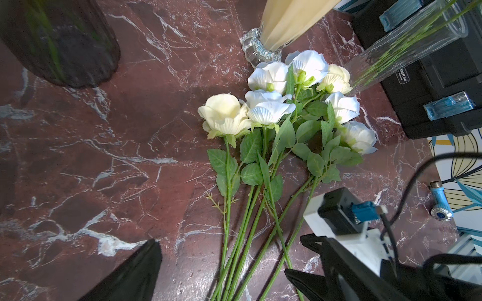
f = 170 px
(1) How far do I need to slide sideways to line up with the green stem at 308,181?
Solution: The side-to-side move that centers the gripper on the green stem at 308,181 is 13.6 cm right.
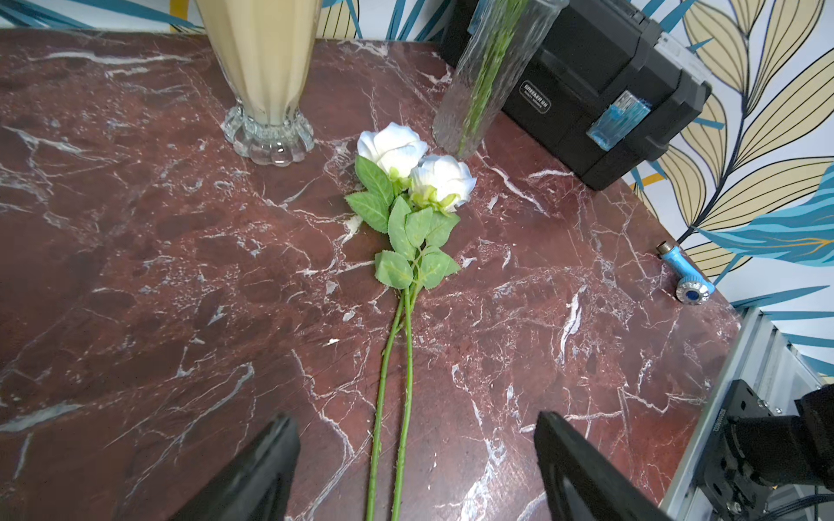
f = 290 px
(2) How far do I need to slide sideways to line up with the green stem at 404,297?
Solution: The side-to-side move that centers the gripper on the green stem at 404,297 is 1.2 cm left.
